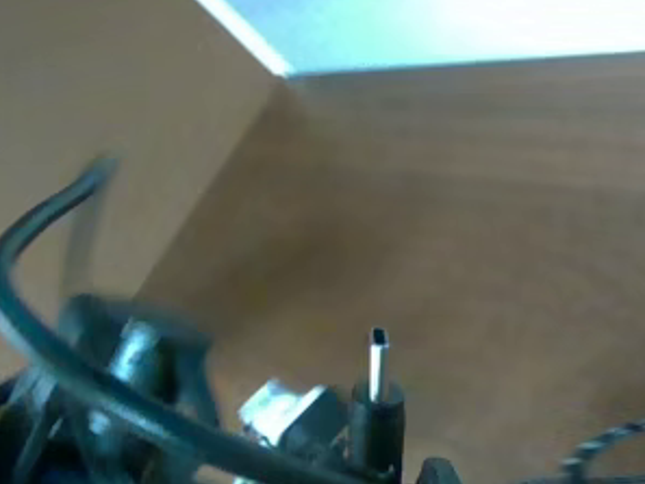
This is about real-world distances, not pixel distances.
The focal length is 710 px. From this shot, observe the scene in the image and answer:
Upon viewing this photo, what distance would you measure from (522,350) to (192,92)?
2.113ft

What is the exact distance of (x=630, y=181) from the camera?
53.9 cm

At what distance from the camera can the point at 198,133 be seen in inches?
39.65

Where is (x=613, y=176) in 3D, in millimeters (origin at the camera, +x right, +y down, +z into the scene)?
(238, -53, 553)

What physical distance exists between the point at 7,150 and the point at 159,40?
24.0cm

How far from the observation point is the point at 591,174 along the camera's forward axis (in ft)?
1.865

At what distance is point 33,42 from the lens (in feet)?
2.841

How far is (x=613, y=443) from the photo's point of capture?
43.4cm

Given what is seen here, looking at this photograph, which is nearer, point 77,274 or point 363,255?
point 363,255

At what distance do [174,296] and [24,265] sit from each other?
0.178 meters

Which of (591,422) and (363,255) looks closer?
(591,422)

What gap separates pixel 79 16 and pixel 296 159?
31.5 cm

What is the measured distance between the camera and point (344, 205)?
0.781m

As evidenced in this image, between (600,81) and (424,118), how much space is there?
0.686 feet

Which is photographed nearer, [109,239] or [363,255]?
[363,255]

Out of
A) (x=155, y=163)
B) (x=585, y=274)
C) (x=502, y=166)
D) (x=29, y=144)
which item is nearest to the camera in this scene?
(x=585, y=274)

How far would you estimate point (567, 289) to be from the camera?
0.523 metres

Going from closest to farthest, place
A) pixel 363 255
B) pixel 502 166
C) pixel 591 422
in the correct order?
pixel 591 422
pixel 502 166
pixel 363 255

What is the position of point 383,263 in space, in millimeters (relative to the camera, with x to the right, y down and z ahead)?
(61, 21, 683)

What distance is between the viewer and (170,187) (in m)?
0.992

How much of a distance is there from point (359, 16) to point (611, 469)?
0.588 m

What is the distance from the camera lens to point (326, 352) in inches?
26.14

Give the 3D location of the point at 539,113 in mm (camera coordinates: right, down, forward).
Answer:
(208, -122, 653)
